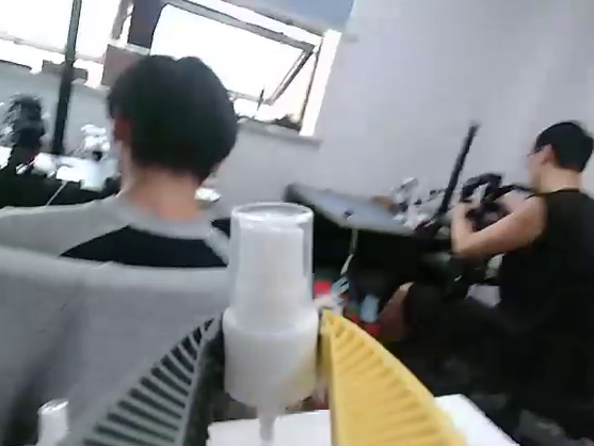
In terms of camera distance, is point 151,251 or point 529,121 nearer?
point 151,251

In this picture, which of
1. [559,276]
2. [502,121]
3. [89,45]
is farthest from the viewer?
[502,121]

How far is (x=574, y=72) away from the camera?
107.96 inches

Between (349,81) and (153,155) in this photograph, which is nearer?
(153,155)

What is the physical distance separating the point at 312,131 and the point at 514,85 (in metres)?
1.231

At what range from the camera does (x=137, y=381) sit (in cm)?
9.3

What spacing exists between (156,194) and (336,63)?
1.976 m

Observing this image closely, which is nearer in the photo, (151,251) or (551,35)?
(151,251)

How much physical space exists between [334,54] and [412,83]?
49.7cm

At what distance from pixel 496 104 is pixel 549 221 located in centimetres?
157.9

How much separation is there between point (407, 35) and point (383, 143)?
56.2 cm

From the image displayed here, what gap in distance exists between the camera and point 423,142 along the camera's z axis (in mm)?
2770

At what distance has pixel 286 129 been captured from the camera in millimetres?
2449

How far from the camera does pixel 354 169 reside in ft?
8.830

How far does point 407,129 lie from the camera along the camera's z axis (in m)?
2.712

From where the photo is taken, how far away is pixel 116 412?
8.5 cm

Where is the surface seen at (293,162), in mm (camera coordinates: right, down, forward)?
(-17, -319, 2542)

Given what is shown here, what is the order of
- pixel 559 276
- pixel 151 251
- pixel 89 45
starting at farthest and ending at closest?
pixel 89 45 > pixel 559 276 > pixel 151 251

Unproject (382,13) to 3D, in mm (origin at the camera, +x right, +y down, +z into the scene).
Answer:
(422, -1039, 2409)

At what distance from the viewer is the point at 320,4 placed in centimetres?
217.2

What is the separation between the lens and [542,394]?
146.3cm

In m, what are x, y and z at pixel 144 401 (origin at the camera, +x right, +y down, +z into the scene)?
(-0.028, 0.033, 0.089)

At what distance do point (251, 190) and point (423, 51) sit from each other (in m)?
1.169
